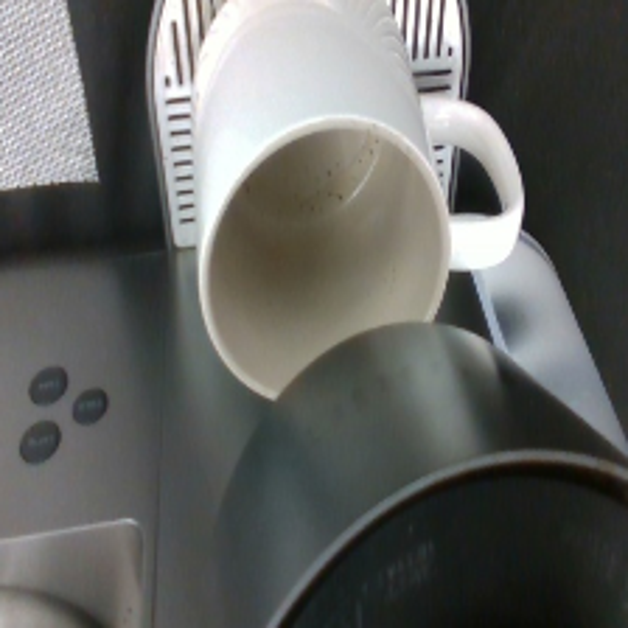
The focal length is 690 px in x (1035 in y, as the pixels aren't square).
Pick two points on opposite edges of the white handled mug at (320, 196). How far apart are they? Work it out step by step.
Real size ≈ 13.1 cm
Edges: (196, 201), (519, 189)
Size in pixels = √((519 - 196)² + (201 - 189)²) = 323 px
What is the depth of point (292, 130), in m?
0.227
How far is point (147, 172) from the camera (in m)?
0.351
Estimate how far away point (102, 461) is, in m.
0.283
